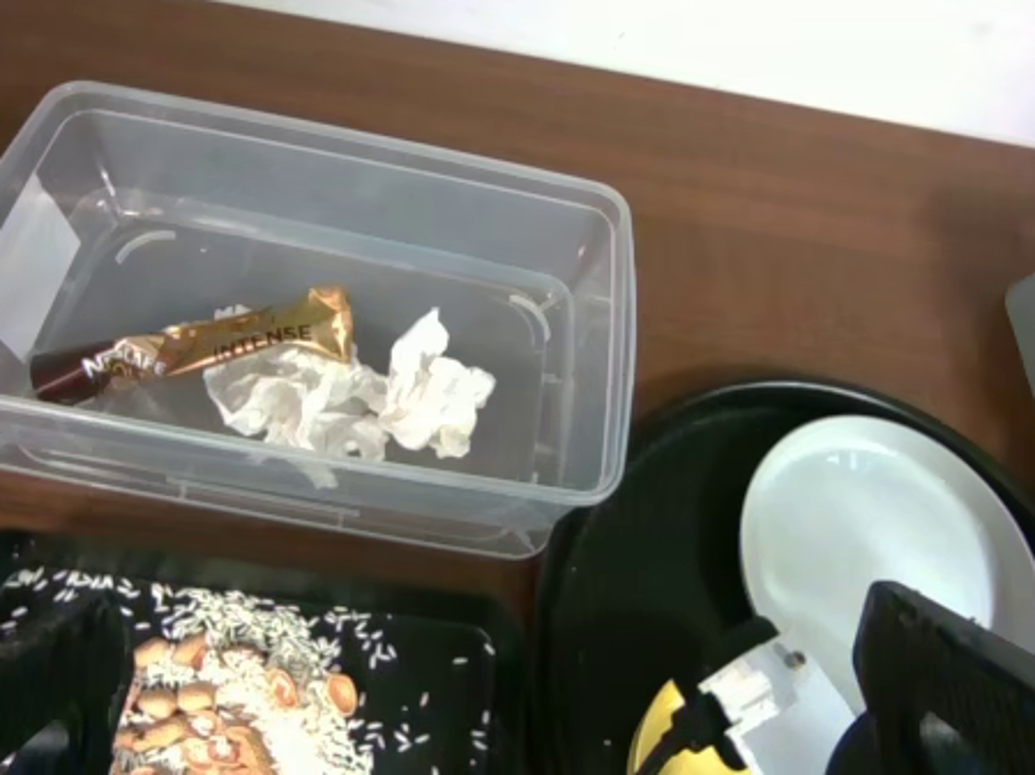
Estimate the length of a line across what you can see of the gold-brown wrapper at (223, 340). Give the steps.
Physical size: about 16.5 cm
Edge pixels: (30, 369), (351, 321)
Size in pixels = sqrt((351 - 30)^2 + (369 - 321)^2) = 325 px
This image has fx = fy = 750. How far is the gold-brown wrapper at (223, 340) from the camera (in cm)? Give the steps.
Distance = focal length * physical size / size in pixels = 750 * 16.5 / 325 = 38.1 cm
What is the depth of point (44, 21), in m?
0.55
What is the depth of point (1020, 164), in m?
0.66
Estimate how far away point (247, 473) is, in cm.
37.0
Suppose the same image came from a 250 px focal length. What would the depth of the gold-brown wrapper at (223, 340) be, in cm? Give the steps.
Distance = focal length * physical size / size in pixels = 250 * 16.5 / 325 = 12.7 cm
